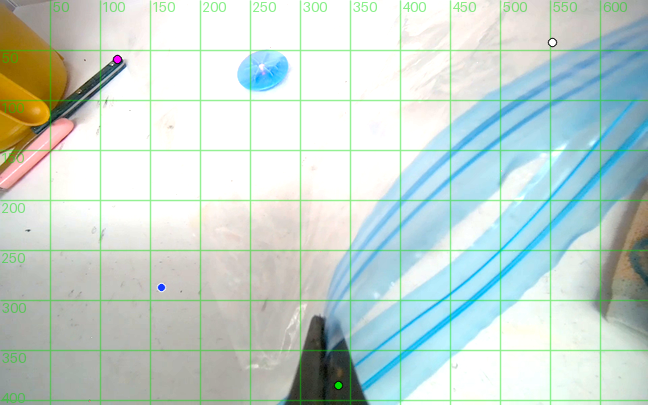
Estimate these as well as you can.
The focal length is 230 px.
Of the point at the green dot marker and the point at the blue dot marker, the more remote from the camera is the point at the blue dot marker.
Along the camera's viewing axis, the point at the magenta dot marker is 27.1 cm out.
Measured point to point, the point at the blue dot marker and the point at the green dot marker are 17.1 cm apart.
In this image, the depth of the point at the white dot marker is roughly 21.9 cm.
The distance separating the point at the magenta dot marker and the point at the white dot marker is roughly 47.0 cm.
